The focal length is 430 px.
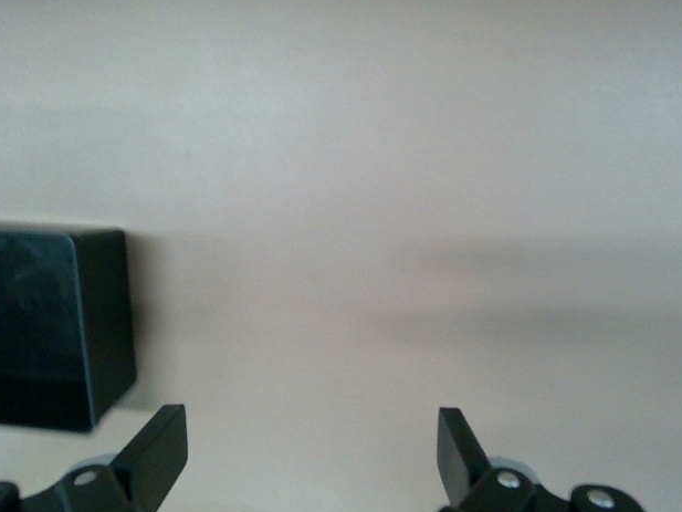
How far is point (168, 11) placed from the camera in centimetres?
49.0

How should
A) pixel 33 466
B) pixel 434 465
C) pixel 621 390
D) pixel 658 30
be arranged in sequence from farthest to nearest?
pixel 33 466
pixel 434 465
pixel 621 390
pixel 658 30

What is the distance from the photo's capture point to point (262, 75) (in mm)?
490

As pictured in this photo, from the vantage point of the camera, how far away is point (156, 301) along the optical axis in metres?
0.563

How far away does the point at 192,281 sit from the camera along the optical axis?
551 millimetres

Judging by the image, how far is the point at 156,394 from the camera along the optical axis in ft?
1.937

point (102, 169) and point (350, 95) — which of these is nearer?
point (350, 95)

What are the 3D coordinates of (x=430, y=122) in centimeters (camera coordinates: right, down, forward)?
(10.0, -14.9, 47.6)

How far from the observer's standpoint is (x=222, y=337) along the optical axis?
56.0cm

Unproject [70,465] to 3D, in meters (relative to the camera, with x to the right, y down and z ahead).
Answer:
(-0.405, 0.313, 0.634)

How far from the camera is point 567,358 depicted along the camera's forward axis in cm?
50.6

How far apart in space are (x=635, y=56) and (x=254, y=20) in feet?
1.334

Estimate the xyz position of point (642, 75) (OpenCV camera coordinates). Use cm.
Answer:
(31.4, -18.7, 43.9)

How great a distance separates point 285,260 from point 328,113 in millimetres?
181

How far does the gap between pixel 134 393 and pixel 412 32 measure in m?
0.583

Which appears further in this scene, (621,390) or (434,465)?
(434,465)

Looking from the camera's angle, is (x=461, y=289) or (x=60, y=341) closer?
(x=461, y=289)

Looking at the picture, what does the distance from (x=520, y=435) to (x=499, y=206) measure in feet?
0.956

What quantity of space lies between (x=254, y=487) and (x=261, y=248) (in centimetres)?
34.5

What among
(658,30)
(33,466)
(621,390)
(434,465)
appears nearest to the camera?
(658,30)

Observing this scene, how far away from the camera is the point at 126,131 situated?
1.717ft

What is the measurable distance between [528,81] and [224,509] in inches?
26.97

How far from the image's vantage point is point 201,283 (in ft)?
1.803
